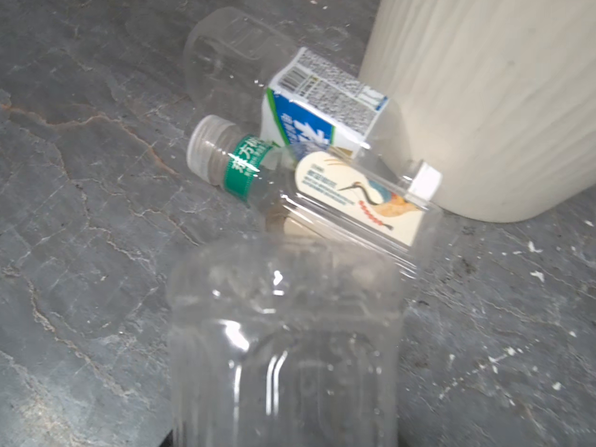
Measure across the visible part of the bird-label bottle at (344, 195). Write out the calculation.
Physical span ≈ 15.9 cm
Edges: (190, 142), (435, 227)
Span in the image = √((435 − 190)² + (227 − 142)²) = 259 px
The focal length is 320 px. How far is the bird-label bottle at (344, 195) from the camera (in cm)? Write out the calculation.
Distance from the camera = focal length × physical span ÷ span in the image = 320 × 15.9 ÷ 259 = 19.6 cm
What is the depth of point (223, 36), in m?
0.219
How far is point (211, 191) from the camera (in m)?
0.240
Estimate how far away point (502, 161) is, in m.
0.210
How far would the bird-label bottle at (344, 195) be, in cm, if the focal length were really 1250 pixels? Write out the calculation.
Distance from the camera = focal length × physical span ÷ span in the image = 1250 × 15.9 ÷ 259 = 76.7 cm
